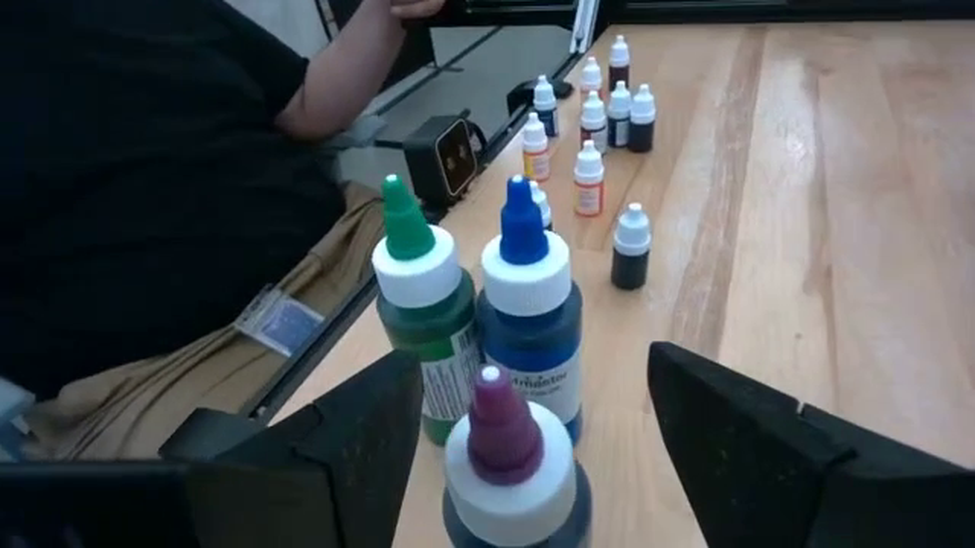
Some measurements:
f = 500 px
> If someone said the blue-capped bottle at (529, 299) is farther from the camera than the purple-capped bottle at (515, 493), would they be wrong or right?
right
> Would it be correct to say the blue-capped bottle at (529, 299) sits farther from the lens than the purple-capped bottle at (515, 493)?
yes
